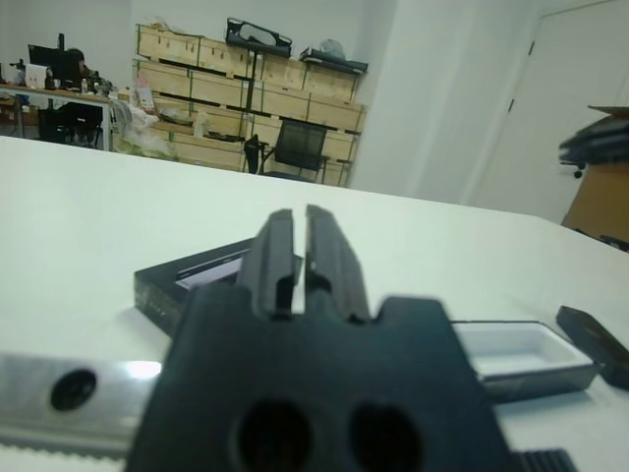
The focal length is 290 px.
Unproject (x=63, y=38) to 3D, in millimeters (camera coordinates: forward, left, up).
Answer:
(2806, 2372, 1997)

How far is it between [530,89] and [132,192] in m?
3.531

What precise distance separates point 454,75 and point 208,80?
2413 millimetres

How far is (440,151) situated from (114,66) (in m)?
3.479

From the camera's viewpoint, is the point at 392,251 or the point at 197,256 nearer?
the point at 197,256

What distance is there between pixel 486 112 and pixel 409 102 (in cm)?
80.1

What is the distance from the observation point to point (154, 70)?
2827 mm

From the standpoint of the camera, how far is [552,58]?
2.470 metres

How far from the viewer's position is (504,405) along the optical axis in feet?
0.548

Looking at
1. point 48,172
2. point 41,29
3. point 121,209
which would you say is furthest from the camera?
point 41,29

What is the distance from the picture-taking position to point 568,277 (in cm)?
40.7

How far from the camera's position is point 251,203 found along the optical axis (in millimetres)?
452

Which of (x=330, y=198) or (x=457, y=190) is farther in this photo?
(x=457, y=190)

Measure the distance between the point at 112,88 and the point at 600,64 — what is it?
4.205m

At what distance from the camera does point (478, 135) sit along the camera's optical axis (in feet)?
9.739

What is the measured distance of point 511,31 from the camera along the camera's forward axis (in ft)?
8.816

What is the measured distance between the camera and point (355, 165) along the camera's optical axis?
3.068m

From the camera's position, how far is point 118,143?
252.5cm

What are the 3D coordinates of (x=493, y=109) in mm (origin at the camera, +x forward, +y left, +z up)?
(2897, -1951, 1293)

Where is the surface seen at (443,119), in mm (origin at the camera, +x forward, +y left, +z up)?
(2910, -1445, 1193)

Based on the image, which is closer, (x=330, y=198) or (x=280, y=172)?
(x=330, y=198)

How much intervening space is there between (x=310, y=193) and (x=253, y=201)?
160 millimetres

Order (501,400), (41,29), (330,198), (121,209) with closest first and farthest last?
1. (501,400)
2. (121,209)
3. (330,198)
4. (41,29)
